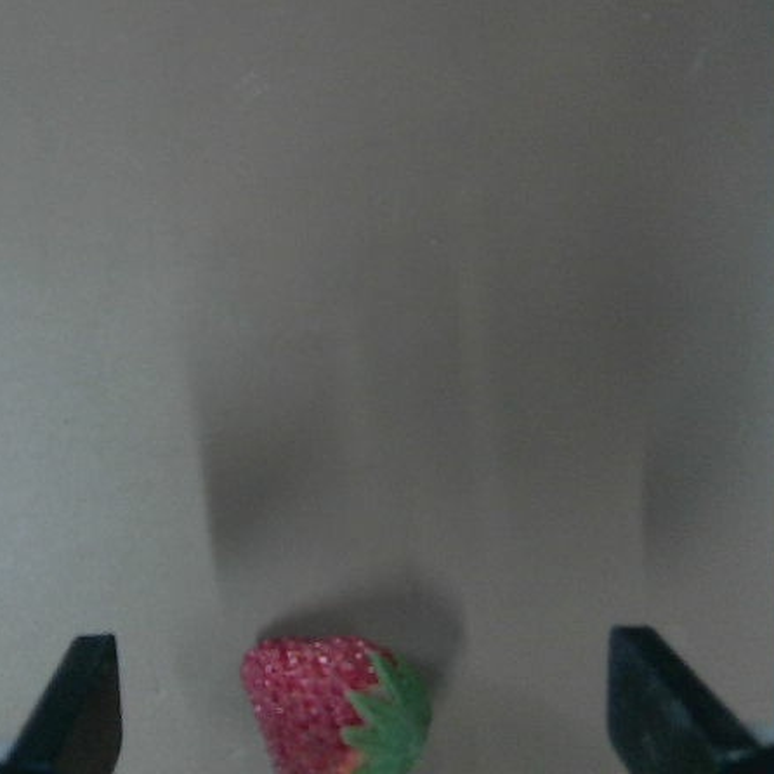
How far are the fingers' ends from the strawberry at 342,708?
1.1 cm
